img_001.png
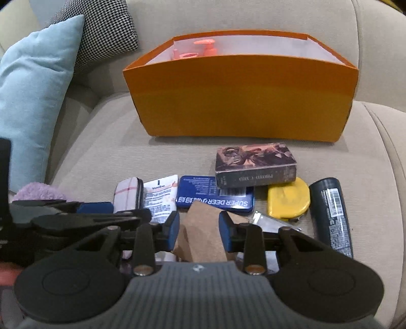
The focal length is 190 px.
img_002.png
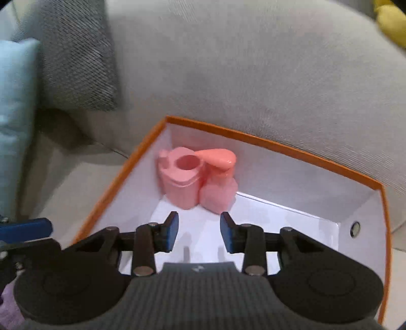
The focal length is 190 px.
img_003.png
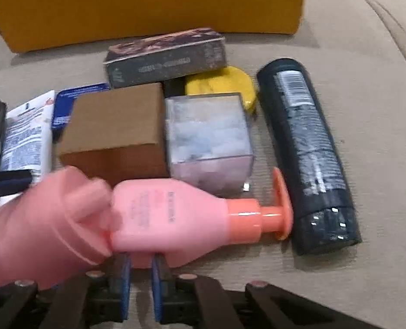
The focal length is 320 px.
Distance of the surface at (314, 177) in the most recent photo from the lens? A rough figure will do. Around 20 cm.
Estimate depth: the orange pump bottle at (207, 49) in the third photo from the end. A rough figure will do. Around 32 cm.
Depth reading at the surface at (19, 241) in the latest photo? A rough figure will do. Around 14 cm.
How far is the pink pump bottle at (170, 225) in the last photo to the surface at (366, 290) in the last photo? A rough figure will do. Around 14 cm.
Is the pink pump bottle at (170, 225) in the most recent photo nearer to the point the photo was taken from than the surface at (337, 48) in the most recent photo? Yes.
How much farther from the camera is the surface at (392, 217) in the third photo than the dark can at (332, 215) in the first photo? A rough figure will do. 6 cm.
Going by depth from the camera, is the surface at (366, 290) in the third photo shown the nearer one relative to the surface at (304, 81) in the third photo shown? Yes.
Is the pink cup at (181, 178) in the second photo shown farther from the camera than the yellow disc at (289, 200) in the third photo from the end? Yes.
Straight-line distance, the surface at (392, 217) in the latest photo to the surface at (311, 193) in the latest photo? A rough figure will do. Around 9 cm.
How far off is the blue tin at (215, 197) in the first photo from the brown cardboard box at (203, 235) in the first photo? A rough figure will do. Around 6 cm.
